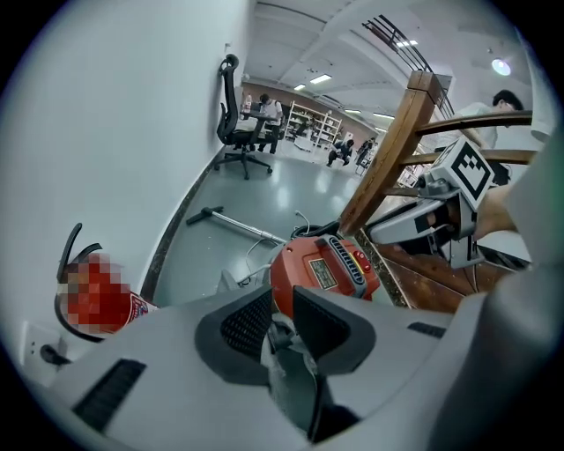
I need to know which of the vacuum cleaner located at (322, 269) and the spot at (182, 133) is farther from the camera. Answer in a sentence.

Checking the vacuum cleaner located at (322, 269) against the spot at (182, 133), the farther from the camera turns out to be the spot at (182, 133).

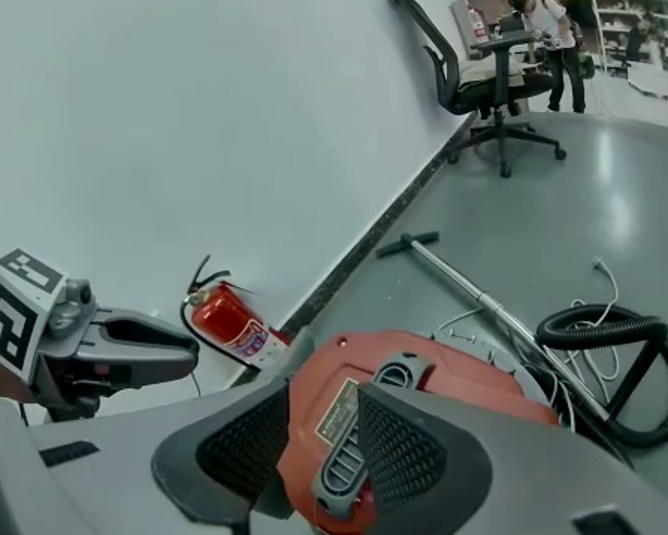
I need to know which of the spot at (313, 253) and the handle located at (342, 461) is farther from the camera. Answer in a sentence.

Checking the spot at (313, 253) against the handle located at (342, 461), the farther from the camera turns out to be the spot at (313, 253).

